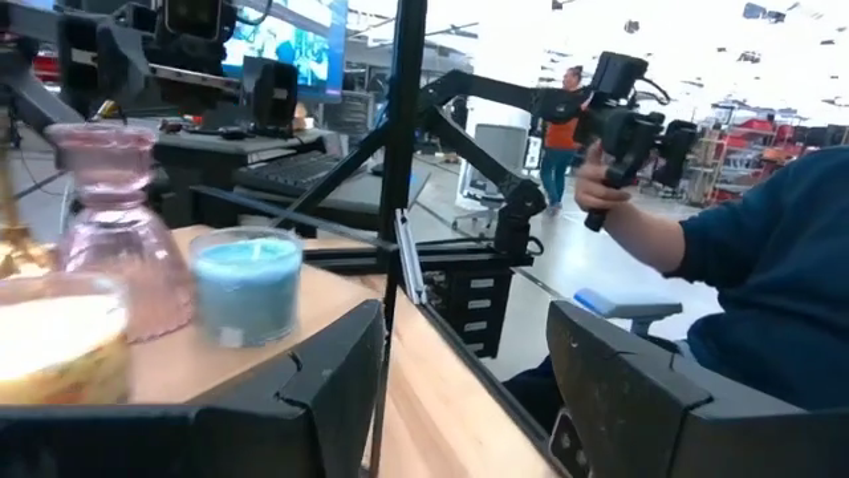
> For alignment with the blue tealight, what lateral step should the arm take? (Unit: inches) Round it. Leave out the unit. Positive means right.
-3
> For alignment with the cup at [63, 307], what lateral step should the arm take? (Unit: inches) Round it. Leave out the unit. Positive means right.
-5
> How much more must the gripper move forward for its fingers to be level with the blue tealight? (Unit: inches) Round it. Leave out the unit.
3
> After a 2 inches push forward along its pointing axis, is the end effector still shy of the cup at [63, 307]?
no
